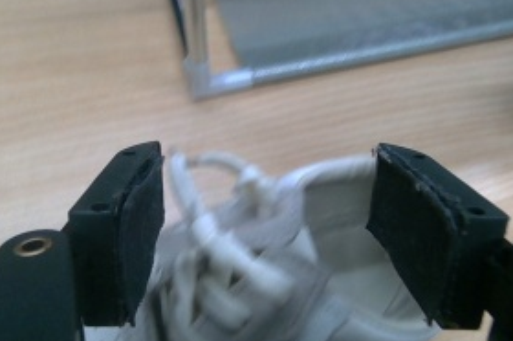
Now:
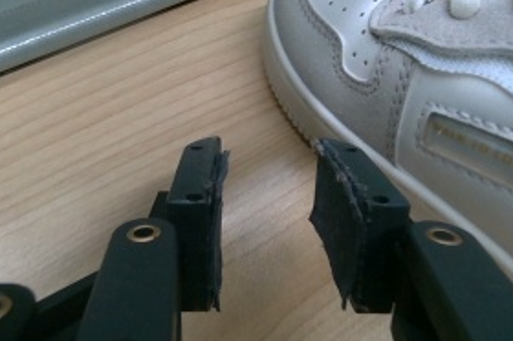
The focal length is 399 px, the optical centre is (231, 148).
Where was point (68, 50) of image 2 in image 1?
[320, 74]
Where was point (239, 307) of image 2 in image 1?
hidden
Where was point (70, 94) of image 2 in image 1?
[322, 102]
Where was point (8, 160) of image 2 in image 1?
[286, 134]
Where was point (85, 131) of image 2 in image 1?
[332, 127]
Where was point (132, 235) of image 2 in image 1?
on the gripper
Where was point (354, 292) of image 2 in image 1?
on the gripper
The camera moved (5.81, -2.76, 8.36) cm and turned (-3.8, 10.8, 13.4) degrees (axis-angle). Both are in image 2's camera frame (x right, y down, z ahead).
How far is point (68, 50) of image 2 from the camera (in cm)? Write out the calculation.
Match in image 1: (320, 74)
Lens distortion: small
Without the rotation = (320, 74) rotated by (3.8, -10.8, -13.4) degrees = (222, 38)
Parallax in x = 222 - 68 = 154 px
Pixels from centre = 222 - 231 = -9 px
Depth = (focal length × move right - pixels from centre × move ahead) / parallax = (399 × 5.81 - (-9) × 8.36) / 154 = (2318.19 - (-75.24)) / 154 = 2393.43 / 154 = 15.5 cm
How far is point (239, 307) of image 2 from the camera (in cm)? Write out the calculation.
Match in image 1: hidden, so can't triangulate
Depth by eye ≈ 11.2 cm
